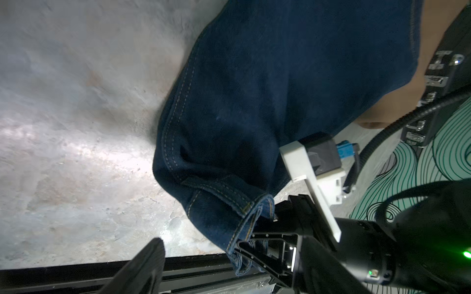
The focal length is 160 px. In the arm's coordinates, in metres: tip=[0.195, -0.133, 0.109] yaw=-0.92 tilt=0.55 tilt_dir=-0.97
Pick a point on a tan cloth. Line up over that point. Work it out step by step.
Tan cloth: pixel (378, 117)
Where the gripper would land: (199, 183)
Gap right in the picture ≈ 0.355 m
Gap up in the picture ≈ -0.013 m (as if seen from straight overhead; perspective puts the point's pixel above the landing spot)
Picture right, in the arm's axes = (cos(yaw), sin(yaw)) = (cos(-0.92), sin(-0.92)) = (0.606, -0.796)
Picture up, in the arm's axes = (-sin(yaw), cos(yaw)) = (0.796, 0.606)
Move = gap right × picture right + gap up × picture up = 0.355 × (0.606, -0.796) + (-0.013) × (0.796, 0.606) = (0.205, -0.290) m
Target = tip + move = (0.195, -0.133) + (0.205, -0.290) = (0.400, -0.423) m
Distance to move = √(0.205² + (-0.290)²) = 0.355 m
Lined up before moving (within 0.02 m)? 0.355 ≥ 0.02, so no
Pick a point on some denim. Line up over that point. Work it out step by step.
Denim: pixel (288, 67)
Where the gripper would land: (199, 183)
Gap right in the picture ≈ 0.125 m
Gap up in the picture ≈ 0.075 m
Picture right, in the arm's axes = (cos(yaw), sin(yaw)) = (cos(-0.92), sin(-0.92)) = (0.606, -0.796)
Picture up, in the arm's axes = (-sin(yaw), cos(yaw)) = (0.796, 0.606)
Move = gap right × picture right + gap up × picture up = 0.125 × (0.606, -0.796) + 0.075 × (0.796, 0.606) = (0.135, -0.054) m
Target = tip + move = (0.195, -0.133) + (0.135, -0.054) = (0.330, -0.187) m
Distance to move = √(0.135² + (-0.054)²) = 0.145 m
Lined up before moving (within 0.02 m)? 0.145 ≥ 0.02, so no
